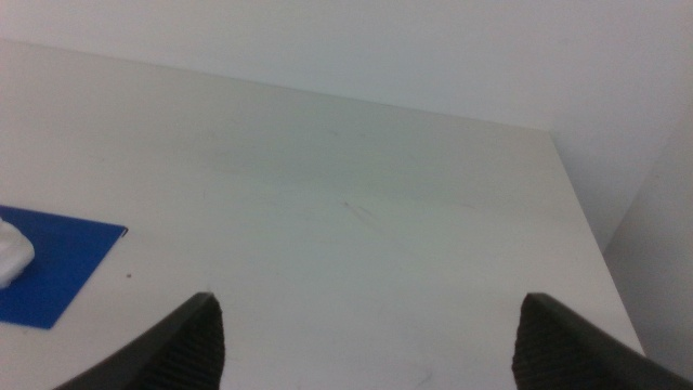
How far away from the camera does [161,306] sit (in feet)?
1.049

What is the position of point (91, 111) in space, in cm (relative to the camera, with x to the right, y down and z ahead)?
(-26.5, -9.2, 52.6)

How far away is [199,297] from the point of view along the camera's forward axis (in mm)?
111

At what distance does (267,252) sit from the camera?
37.3 centimetres

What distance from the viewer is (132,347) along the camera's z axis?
8.8 centimetres

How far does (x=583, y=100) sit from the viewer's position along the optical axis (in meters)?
0.594

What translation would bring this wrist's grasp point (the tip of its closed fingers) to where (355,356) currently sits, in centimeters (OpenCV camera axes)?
(0.3, 6.7, 18.6)

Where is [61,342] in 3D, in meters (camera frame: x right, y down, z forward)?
(-0.164, 0.086, 0.289)

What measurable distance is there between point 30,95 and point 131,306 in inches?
13.84

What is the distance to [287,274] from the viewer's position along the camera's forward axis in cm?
35.7

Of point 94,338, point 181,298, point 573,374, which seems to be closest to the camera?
point 573,374

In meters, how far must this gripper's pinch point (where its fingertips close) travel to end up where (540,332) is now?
0.038

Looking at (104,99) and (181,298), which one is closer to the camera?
(181,298)

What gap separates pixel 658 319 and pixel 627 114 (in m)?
0.243

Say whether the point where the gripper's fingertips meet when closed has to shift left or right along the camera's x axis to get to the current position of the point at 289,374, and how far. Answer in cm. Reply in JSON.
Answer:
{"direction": "left", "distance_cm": 3.7}

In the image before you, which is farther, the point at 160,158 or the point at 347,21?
the point at 347,21

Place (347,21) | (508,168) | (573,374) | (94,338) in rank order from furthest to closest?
(347,21) > (508,168) > (94,338) > (573,374)

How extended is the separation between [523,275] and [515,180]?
147mm

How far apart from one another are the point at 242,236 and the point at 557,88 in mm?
427

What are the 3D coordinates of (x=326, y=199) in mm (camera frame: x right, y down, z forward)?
(-12, 2, 439)

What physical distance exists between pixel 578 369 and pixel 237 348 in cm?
24.2

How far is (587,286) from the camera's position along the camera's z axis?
38.4 cm

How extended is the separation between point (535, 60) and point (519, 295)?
0.326 metres

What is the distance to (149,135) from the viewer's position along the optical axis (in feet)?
1.622

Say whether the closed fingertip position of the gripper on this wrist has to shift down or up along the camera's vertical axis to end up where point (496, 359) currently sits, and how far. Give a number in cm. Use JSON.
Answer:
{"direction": "down", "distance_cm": 7.2}

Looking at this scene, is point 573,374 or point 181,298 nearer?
point 573,374

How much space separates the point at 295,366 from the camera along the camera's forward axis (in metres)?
0.294
